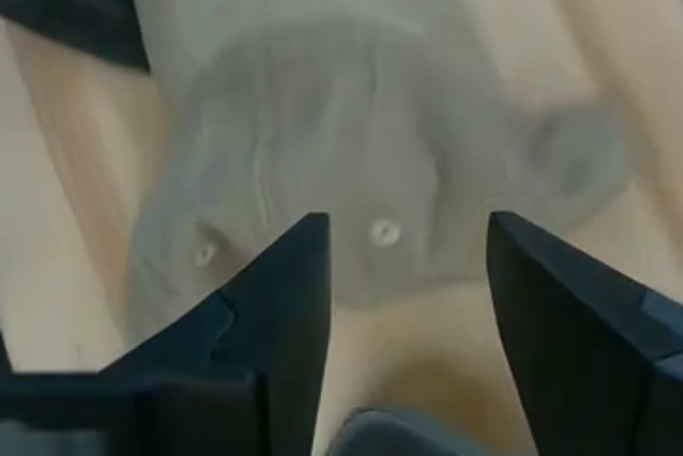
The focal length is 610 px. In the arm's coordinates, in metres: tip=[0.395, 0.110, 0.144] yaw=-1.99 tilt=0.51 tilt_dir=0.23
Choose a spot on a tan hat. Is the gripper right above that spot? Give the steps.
Tan hat: at (348, 119)
Spot straight below the gripper: (508, 206)
Offset right in the image ≈ -0.042 m
Offset up in the image ≈ 0.031 m
Image right, in the arm's axes = (cos(yaw), sin(yaw)) = (cos(-1.99), sin(-1.99)) = (-0.407, -0.913)
Image up, in the arm's axes = (-sin(yaw), cos(yaw)) = (0.913, -0.407)
Move = offset right × image right + offset up × image up = -0.042 × (-0.407, -0.913) + 0.031 × (0.913, -0.407) = (0.045, 0.026) m
New position = tip + move = (0.395, 0.110) + (0.045, 0.026) = (0.440, 0.136) m
Distance to move = √(0.045² + 0.026²) = 0.052 m
Lined up (within 0.02 m)? 0.052 ≥ 0.02, so no
